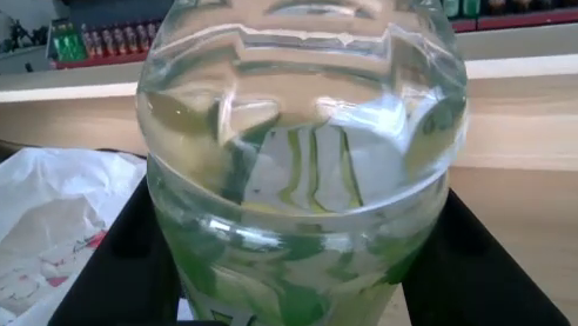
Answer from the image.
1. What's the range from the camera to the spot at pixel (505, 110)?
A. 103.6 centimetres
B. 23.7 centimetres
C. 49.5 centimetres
C.
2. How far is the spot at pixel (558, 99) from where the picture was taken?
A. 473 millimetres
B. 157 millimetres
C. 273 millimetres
A.
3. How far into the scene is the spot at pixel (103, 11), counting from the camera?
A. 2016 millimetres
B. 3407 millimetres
A.
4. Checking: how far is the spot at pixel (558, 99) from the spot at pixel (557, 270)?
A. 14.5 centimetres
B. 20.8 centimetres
B.
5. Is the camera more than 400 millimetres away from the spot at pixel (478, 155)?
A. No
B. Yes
B.
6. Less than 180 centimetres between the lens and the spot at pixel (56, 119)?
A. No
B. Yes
B.
